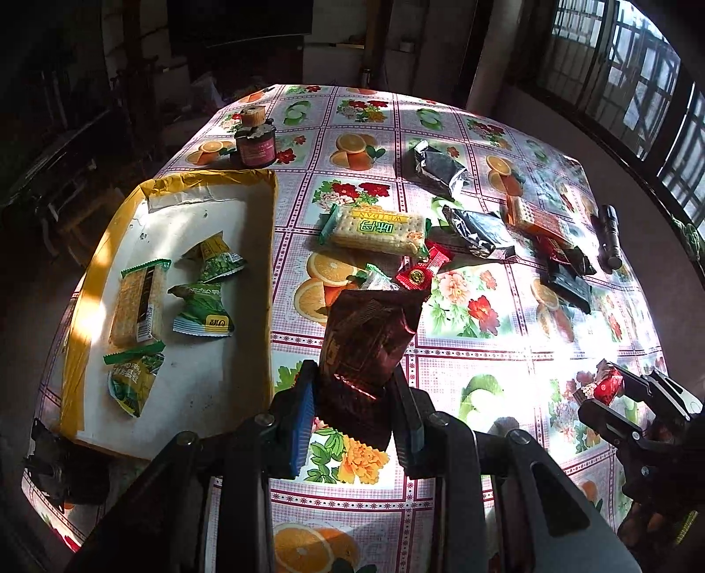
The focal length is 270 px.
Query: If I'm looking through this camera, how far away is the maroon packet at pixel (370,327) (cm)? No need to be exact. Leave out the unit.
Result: 10
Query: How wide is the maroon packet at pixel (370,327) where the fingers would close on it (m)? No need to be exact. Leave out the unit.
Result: 0.03
